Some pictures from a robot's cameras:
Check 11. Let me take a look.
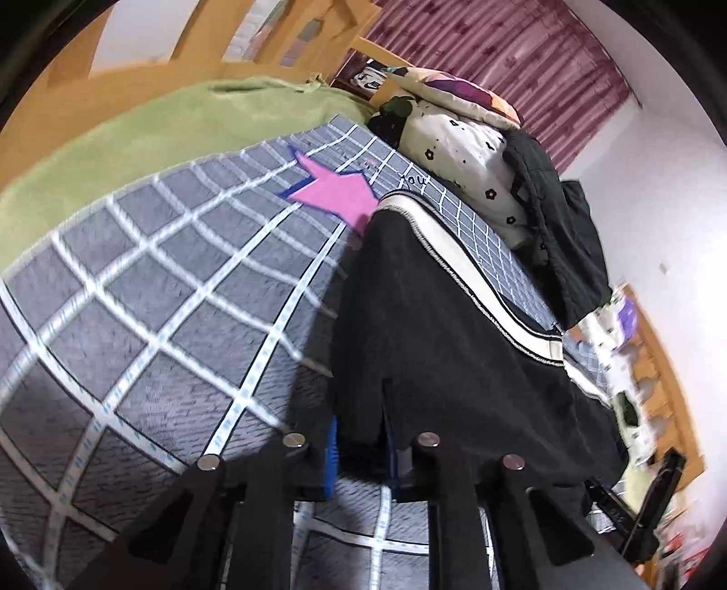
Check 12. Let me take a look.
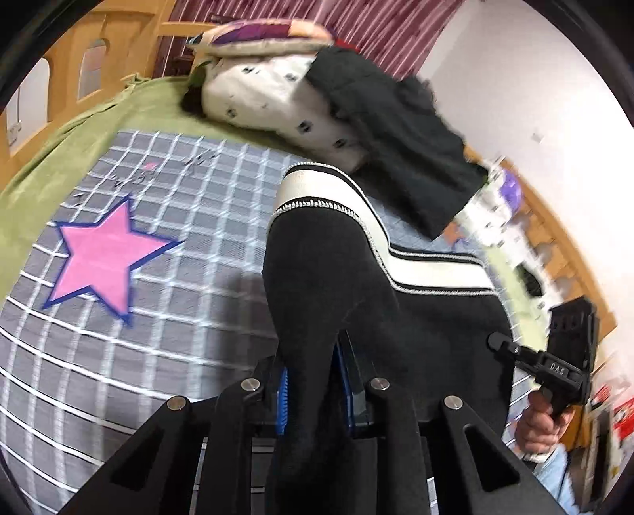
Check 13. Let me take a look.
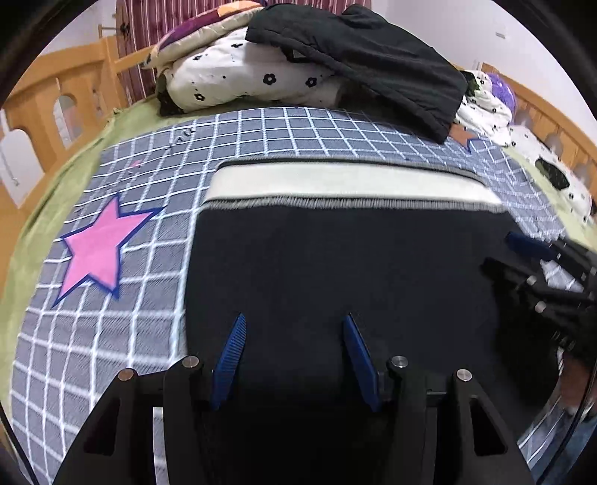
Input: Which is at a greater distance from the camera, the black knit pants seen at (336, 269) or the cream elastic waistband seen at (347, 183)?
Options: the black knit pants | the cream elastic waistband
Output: the cream elastic waistband
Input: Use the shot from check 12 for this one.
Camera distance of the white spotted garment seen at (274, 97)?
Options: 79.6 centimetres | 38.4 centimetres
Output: 38.4 centimetres
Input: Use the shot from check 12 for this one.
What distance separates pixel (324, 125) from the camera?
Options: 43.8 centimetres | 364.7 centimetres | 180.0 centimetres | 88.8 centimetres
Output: 43.8 centimetres
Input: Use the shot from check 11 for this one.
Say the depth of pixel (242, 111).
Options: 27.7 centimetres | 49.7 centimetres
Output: 27.7 centimetres
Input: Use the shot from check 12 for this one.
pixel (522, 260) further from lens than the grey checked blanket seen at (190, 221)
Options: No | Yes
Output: Yes
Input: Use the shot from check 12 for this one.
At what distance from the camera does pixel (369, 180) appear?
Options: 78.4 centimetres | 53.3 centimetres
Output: 53.3 centimetres
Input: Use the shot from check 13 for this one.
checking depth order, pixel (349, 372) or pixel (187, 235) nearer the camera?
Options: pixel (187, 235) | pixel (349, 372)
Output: pixel (349, 372)
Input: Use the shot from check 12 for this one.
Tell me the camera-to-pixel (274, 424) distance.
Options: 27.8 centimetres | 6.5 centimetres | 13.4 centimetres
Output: 6.5 centimetres
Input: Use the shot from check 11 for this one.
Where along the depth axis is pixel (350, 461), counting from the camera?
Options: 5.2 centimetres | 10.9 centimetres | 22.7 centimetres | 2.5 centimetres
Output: 10.9 centimetres
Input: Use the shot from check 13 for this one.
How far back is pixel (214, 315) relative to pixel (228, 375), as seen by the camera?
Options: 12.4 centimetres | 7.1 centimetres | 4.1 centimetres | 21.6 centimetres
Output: 4.1 centimetres
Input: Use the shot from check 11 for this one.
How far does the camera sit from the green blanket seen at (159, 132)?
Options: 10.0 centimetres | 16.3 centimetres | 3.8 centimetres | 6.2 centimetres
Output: 16.3 centimetres
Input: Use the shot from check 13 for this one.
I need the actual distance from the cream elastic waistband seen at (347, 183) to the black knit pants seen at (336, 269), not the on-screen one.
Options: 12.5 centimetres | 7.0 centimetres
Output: 7.0 centimetres
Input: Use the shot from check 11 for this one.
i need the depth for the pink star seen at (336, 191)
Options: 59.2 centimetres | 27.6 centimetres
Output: 27.6 centimetres
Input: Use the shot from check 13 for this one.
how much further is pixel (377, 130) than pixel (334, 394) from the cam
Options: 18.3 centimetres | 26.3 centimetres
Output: 26.3 centimetres
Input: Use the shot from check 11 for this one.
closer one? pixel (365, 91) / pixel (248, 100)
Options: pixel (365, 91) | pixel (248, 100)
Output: pixel (248, 100)
